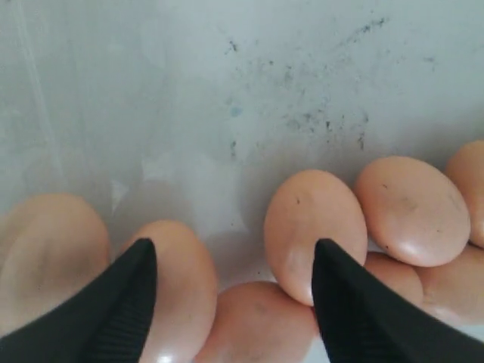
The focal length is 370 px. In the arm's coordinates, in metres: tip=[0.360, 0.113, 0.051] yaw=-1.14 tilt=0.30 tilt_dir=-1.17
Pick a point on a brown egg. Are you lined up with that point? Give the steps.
Brown egg: pixel (313, 207)
Where the gripper would land: (203, 196)
Error right in the image ≈ 0.038 m
Error up in the image ≈ 0.004 m
Image right, in the arm's axes = (cos(yaw), sin(yaw)) = (cos(-1.14), sin(-1.14)) = (0.418, -0.909)
Image up, in the arm's axes = (-sin(yaw), cos(yaw)) = (0.909, 0.418)
Move = error right * image right + error up * image up = 0.038 * (0.418, -0.909) + 0.004 * (0.909, 0.418) = (0.020, -0.033) m
Target = tip + move = (0.360, 0.113) + (0.020, -0.033) = (0.380, 0.080) m
Distance to move = sqrt(0.020^2 + (-0.033)^2) = 0.039 m
Lined up (within 0.02 m)? 0.039 >= 0.02, so no
